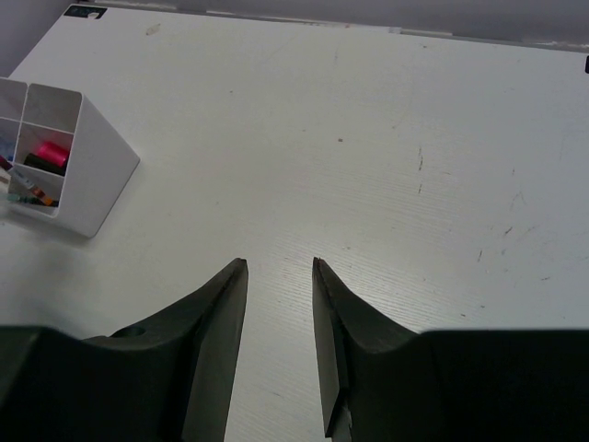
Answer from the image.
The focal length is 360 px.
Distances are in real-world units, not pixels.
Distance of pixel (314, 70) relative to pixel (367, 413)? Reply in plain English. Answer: Pixel (367, 413) and pixel (314, 70) are 57.4 cm apart.
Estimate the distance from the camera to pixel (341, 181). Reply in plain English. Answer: The depth of pixel (341, 181) is 46.7 cm.
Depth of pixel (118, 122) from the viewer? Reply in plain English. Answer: The distance between the lens and pixel (118, 122) is 60.1 cm.
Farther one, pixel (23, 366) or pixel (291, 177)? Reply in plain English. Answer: Measured from the camera, the farther of pixel (23, 366) and pixel (291, 177) is pixel (291, 177).
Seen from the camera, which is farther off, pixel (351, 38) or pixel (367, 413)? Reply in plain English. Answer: Between pixel (351, 38) and pixel (367, 413), the greater distance from the camera belongs to pixel (351, 38).
